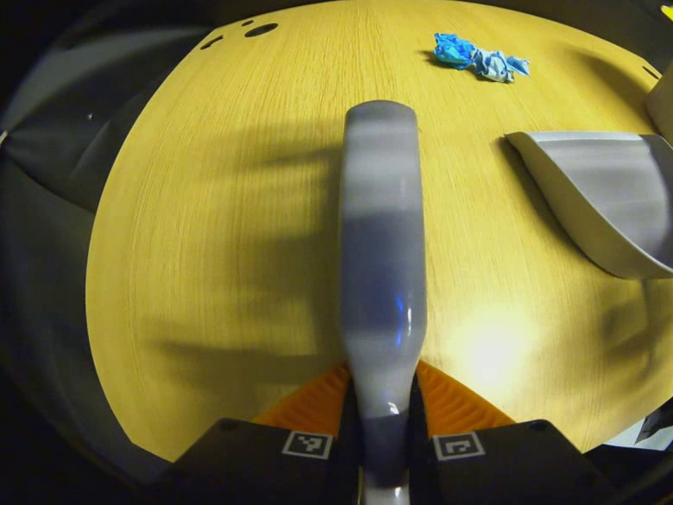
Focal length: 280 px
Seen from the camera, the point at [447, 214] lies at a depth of 155 mm.
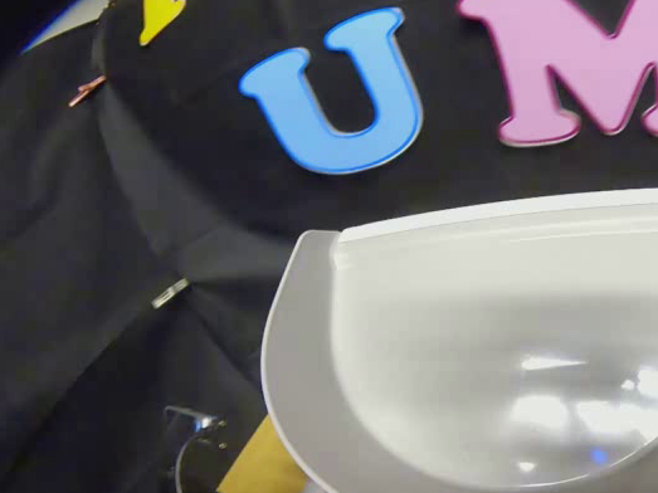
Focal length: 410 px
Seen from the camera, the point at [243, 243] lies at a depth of 852 mm.
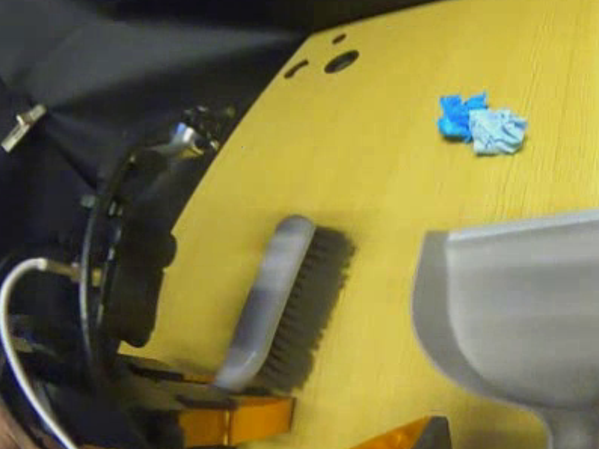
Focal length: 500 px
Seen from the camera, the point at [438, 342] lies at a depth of 256 mm.
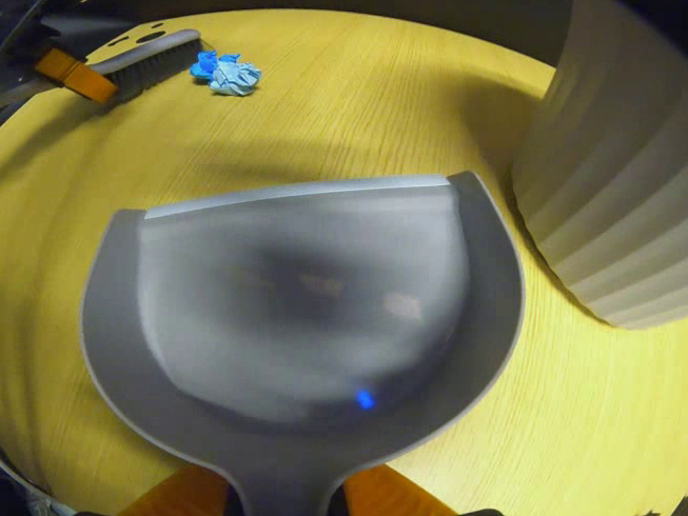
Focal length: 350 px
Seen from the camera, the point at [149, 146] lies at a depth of 208 mm.
